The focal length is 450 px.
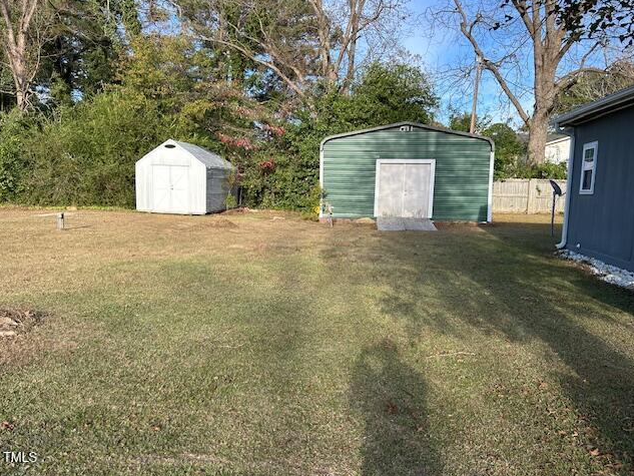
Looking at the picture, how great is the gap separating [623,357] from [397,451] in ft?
7.55

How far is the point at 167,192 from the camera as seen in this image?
605 inches

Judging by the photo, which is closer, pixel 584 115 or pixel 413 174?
pixel 584 115

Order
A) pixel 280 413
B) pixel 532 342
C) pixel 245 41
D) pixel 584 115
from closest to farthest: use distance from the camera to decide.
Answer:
1. pixel 280 413
2. pixel 532 342
3. pixel 584 115
4. pixel 245 41

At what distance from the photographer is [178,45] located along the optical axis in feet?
66.8

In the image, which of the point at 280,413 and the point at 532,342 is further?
the point at 532,342

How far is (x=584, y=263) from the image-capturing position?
7.48 meters

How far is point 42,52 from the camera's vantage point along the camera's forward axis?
935 inches

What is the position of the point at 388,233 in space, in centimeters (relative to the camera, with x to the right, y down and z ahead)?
(184, -10, 1157)

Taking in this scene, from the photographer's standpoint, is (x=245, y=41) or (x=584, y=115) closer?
(x=584, y=115)

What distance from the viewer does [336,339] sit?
3751 mm

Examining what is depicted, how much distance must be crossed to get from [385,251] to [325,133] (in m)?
8.66

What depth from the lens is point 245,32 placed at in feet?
76.8

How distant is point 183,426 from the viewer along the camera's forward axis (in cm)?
242

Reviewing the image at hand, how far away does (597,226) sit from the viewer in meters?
7.49

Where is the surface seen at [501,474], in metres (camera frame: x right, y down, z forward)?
(0.85, 1.09, 2.07)

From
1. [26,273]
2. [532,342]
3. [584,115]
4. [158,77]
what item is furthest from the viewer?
[158,77]

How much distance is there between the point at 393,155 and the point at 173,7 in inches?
646

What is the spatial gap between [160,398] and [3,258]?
18.8 feet

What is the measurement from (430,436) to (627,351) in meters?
2.22

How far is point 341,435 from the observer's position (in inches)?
93.4

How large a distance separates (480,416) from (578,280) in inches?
180

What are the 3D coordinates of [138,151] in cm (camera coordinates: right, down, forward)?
(-665, -321, 1673)
